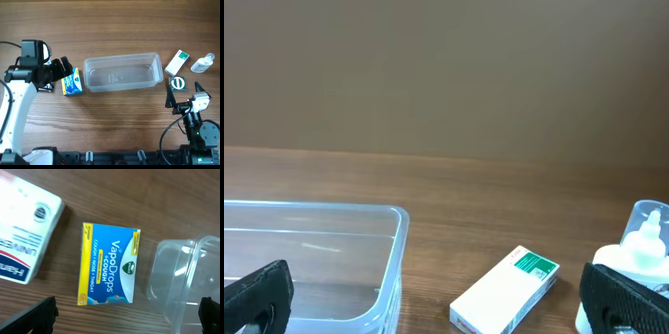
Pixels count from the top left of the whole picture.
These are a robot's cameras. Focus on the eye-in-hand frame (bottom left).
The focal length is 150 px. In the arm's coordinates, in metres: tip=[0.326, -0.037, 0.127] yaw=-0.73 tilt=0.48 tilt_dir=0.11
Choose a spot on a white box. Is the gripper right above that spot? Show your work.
White box: pixel (13, 228)
Spot straight below the gripper: (100, 267)
Error right in the image: about -0.094 m
Error up in the image: about 0.050 m
Image right, in the arm's axes = (cos(yaw), sin(yaw)) = (cos(-0.73), sin(-0.73)) = (0.745, -0.667)
Image up, in the arm's axes = (-sin(yaw), cos(yaw)) = (0.667, 0.745)
Move = error right * image right + error up * image up = -0.094 * (0.745, -0.667) + 0.050 * (0.667, 0.745) = (-0.037, 0.100) m
Goal = tip + move = (0.326, -0.037) + (-0.037, 0.100) = (0.289, 0.063) m
Distance to move = sqrt((-0.037)^2 + 0.100^2) = 0.107 m
Lined up (within 0.02 m)? 0.107 >= 0.02, so no
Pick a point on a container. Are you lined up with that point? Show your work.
Container: pixel (201, 274)
Spot straight below the gripper: (100, 267)
Error right in the image: about 0.207 m
Error up in the image: about -0.032 m
Image right, in the arm's axes = (cos(yaw), sin(yaw)) = (cos(-0.73), sin(-0.73)) = (0.745, -0.667)
Image up, in the arm's axes = (-sin(yaw), cos(yaw)) = (0.667, 0.745)
Move = error right * image right + error up * image up = 0.207 * (0.745, -0.667) + (-0.032) * (0.667, 0.745) = (0.133, -0.162) m
Goal = tip + move = (0.326, -0.037) + (0.133, -0.162) = (0.459, -0.199) m
Distance to move = sqrt(0.133^2 + (-0.162)^2) = 0.210 m
Lined up (within 0.02 m)? 0.210 >= 0.02, so no
